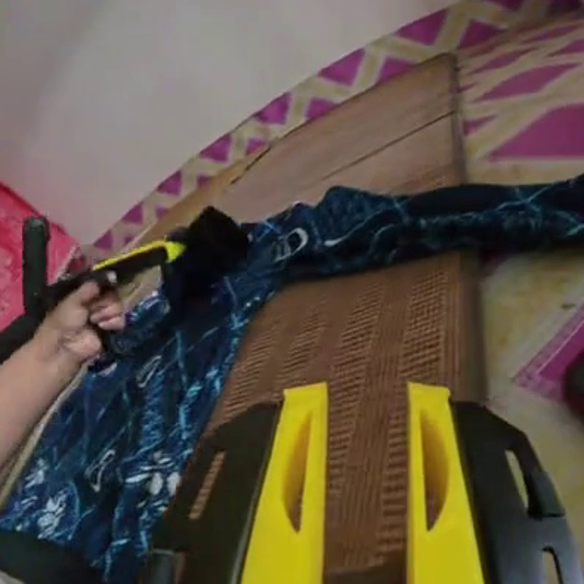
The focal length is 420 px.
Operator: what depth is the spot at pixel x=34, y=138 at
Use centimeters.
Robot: 288
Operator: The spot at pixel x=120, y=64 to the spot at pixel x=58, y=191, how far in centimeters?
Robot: 129
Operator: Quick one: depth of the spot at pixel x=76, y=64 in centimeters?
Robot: 241
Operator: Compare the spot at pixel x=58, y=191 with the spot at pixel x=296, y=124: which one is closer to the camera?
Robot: spot at pixel x=296, y=124
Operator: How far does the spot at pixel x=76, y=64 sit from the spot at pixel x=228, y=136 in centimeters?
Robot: 118
